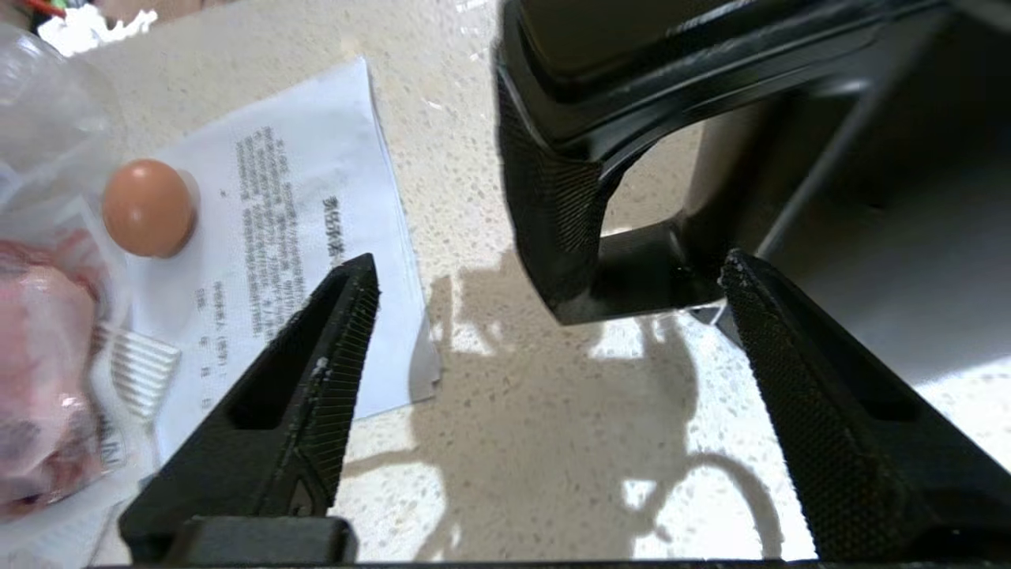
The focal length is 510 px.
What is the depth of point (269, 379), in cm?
8.9
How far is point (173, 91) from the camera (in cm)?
36.5
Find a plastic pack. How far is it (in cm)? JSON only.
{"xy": [39, 356], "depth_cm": 27.7}
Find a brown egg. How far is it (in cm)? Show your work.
Location: (148, 207)
Edges: (133, 254), (164, 162)
Size in the image = √((164 - 133)² + (254 - 162)²) = 97 px
Physical size ≈ 5.7 cm
Depth = focal length × physical size / size in the image = 510 × 5.7 / 97 = 30.0 cm
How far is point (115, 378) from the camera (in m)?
0.30
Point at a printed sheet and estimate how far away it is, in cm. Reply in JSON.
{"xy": [301, 221], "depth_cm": 30.2}
